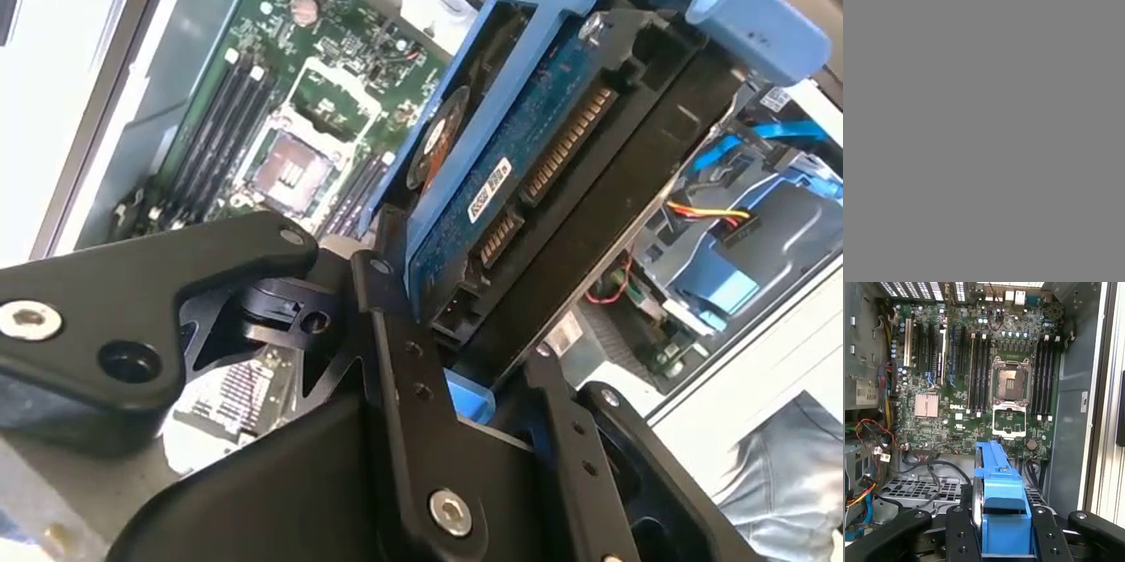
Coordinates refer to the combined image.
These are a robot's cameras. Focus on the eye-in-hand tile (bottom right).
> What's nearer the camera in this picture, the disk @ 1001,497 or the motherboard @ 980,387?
The disk.
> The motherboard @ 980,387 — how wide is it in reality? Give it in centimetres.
Roughly 31.2 centimetres.
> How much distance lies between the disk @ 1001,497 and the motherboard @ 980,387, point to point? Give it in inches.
Roughly 14.0 inches.
